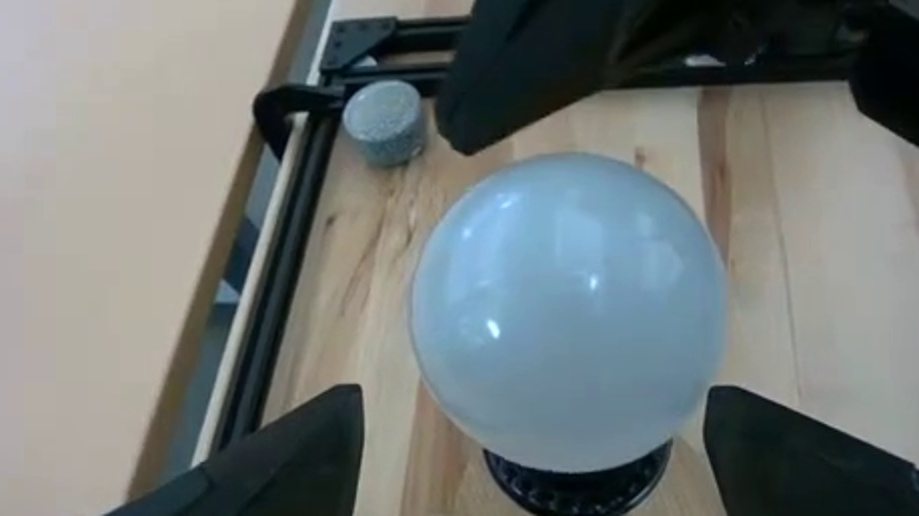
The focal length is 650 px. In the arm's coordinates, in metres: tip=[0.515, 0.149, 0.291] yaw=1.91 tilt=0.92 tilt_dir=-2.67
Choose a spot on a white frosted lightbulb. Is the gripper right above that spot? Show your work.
White frosted lightbulb: at (571, 315)
Spot straight below the gripper: (538, 412)
Error right in the image ≈ 0.007 m
Error up in the image ≈ 0.012 m
Image right, in the arm's axes = (cos(yaw), sin(yaw)) = (cos(1.91), sin(1.91)) = (-0.333, 0.943)
Image up, in the arm's axes = (-sin(yaw), cos(yaw)) = (-0.943, -0.333)
Move = error right × image right + error up × image up = 0.007 × (-0.333, 0.943) + 0.012 × (-0.943, -0.333) = (-0.014, 0.003) m
New position = tip + move = (0.515, 0.149) + (-0.014, 0.003) = (0.501, 0.152) m
Distance to move = √((-0.014)² + 0.003²) = 0.014 m
Lined up (within 0.02 m)? 0.014 < 0.02, so yes
